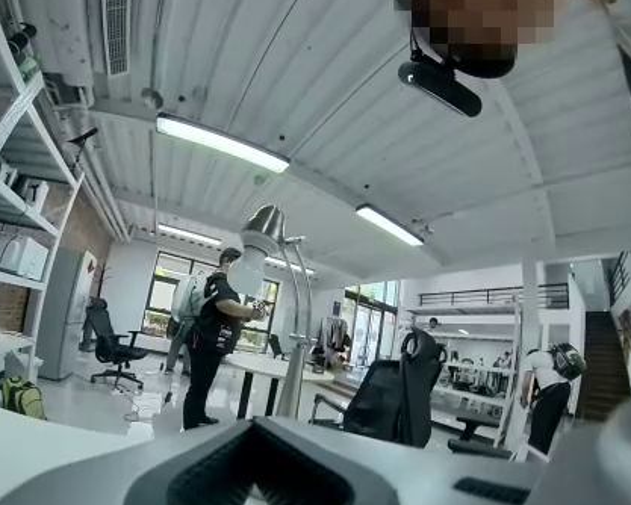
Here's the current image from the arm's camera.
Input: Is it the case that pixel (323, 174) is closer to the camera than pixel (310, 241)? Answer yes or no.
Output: Yes
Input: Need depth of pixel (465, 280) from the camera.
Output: About 4.79 metres
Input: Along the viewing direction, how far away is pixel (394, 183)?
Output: About 2.77 metres
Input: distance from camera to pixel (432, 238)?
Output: About 3.74 metres
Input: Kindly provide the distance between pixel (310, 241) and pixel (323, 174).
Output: About 1.90 metres
